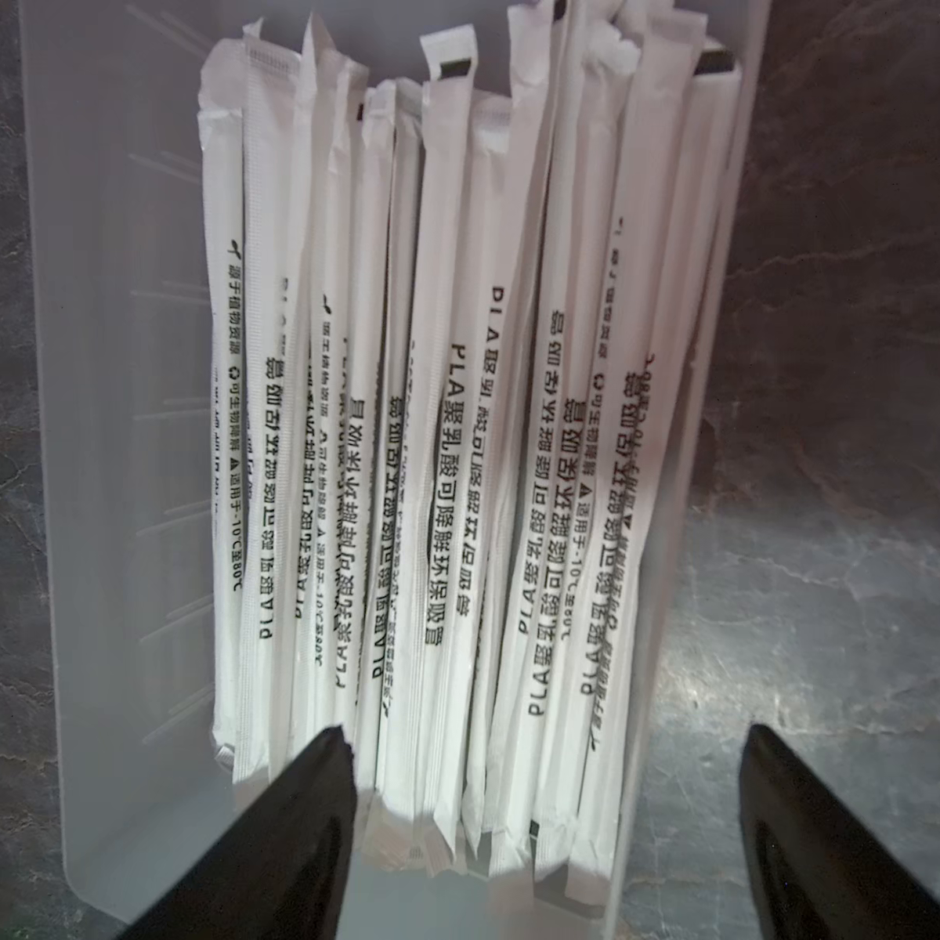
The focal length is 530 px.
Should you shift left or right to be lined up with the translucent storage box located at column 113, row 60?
left
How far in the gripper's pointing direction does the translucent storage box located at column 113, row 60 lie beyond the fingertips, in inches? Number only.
4.5
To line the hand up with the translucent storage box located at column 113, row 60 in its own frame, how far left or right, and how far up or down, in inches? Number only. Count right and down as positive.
[-4.8, -4.6]
